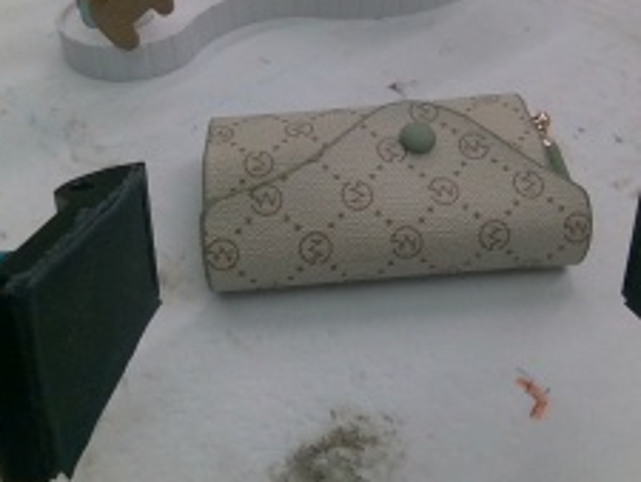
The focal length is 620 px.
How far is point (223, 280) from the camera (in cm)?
16.2
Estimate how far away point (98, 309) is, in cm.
8.2
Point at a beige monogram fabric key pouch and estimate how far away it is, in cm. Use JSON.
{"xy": [388, 192], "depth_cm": 16.6}
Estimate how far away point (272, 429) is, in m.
0.144
